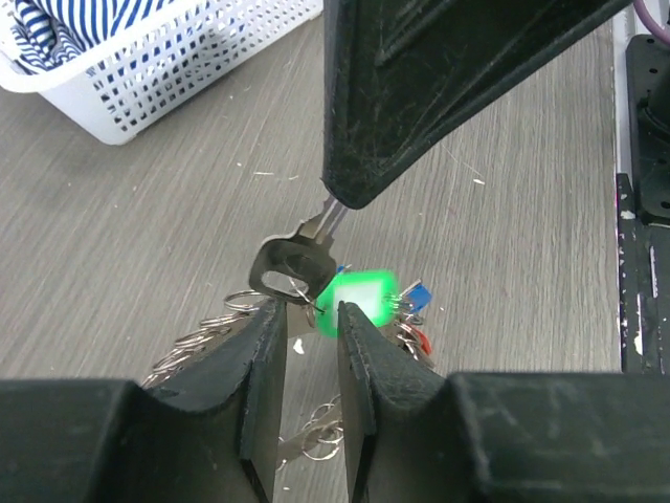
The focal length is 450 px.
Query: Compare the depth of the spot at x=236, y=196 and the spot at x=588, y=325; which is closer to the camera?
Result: spot at x=588, y=325
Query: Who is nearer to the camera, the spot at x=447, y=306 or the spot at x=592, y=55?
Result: spot at x=447, y=306
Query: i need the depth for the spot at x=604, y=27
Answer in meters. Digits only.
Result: 0.431
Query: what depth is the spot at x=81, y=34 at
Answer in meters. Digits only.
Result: 0.417
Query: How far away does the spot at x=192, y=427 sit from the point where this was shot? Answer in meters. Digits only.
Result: 0.045
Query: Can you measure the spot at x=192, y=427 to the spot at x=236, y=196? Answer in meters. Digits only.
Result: 0.330
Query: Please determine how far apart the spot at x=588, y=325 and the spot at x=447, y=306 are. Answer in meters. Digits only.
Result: 0.086
